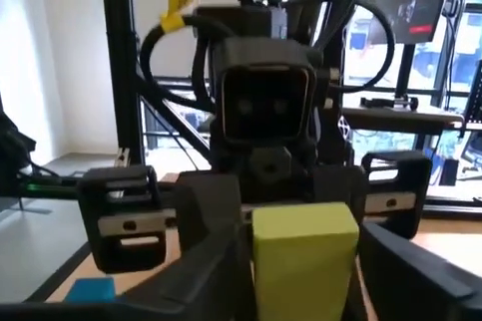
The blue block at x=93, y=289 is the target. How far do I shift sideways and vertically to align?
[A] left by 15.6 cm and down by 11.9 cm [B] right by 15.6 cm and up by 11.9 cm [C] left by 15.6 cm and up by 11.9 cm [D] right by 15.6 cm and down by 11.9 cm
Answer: [A] left by 15.6 cm and down by 11.9 cm
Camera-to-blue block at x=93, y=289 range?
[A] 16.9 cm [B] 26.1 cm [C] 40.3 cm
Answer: [B] 26.1 cm
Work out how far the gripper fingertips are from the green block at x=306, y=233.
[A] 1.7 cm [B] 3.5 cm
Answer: [A] 1.7 cm
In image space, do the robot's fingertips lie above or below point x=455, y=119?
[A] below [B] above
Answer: [A] below
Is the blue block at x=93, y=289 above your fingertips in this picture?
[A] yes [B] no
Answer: [B] no
